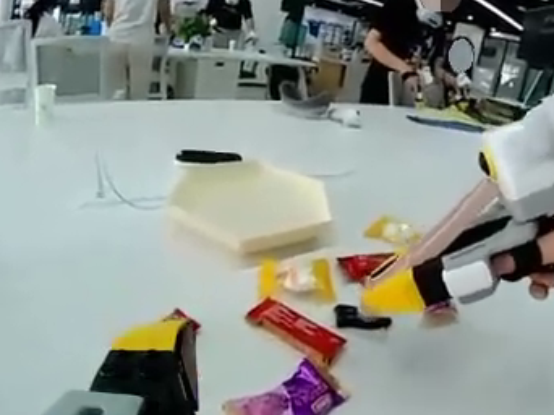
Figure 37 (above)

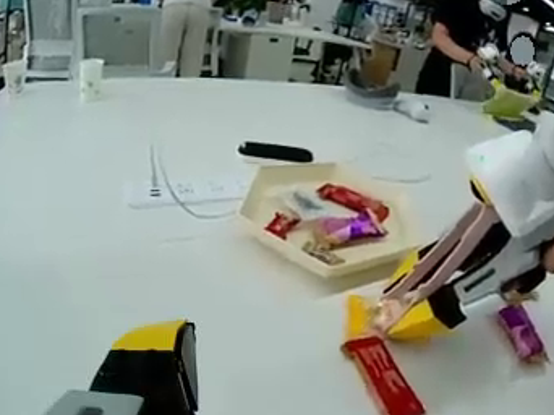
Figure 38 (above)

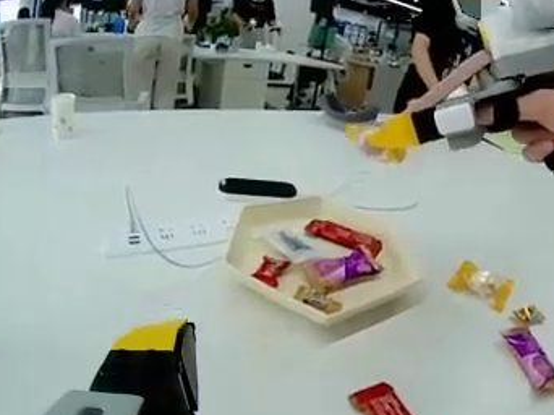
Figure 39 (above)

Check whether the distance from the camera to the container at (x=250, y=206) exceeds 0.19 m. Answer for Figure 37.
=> Yes
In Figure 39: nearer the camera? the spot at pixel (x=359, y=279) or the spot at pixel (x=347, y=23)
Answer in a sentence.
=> Between the spot at pixel (x=359, y=279) and the spot at pixel (x=347, y=23), the lens is nearest to the spot at pixel (x=359, y=279).
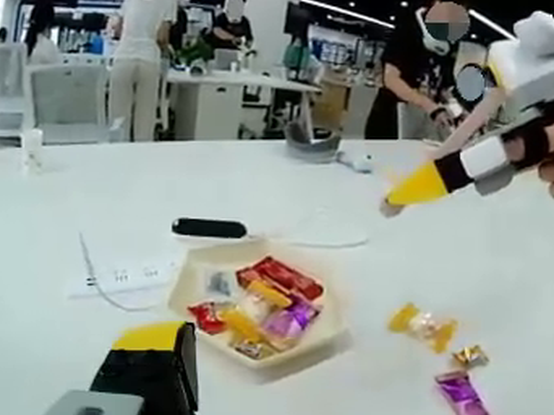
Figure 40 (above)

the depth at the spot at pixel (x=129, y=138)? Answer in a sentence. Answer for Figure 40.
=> From the lens, the spot at pixel (x=129, y=138) is about 2.216 m away.
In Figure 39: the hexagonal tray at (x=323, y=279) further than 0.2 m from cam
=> Yes
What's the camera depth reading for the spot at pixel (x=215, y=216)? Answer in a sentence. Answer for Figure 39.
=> The distance from the camera to the spot at pixel (x=215, y=216) is 0.461 m.
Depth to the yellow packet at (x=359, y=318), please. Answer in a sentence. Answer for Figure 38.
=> From where the picture was taken, the yellow packet at (x=359, y=318) is about 0.284 m away.
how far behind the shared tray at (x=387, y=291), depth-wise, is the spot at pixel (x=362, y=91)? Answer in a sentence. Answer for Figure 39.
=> Relative to the camera, the spot at pixel (x=362, y=91) is deeper than the shared tray at (x=387, y=291) by 4.027 m.
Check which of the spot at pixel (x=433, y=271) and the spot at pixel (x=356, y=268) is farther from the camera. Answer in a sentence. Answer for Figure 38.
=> Ranking the spot at pixel (x=433, y=271) and the spot at pixel (x=356, y=268) by depth, the farther comes out as the spot at pixel (x=356, y=268).
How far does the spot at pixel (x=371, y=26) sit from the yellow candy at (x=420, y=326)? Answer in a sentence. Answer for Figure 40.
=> distance from the yellow candy at (x=420, y=326) to the spot at pixel (x=371, y=26) is roughly 5.853 m
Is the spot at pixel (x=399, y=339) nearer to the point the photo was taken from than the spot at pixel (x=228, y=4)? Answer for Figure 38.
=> Yes
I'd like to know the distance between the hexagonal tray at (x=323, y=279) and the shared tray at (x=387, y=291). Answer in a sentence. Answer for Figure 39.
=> The actual distance between the hexagonal tray at (x=323, y=279) and the shared tray at (x=387, y=291) is close to 0.065 m.
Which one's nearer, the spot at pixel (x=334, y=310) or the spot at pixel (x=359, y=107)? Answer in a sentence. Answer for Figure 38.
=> Between the spot at pixel (x=334, y=310) and the spot at pixel (x=359, y=107), the lens is nearest to the spot at pixel (x=334, y=310).
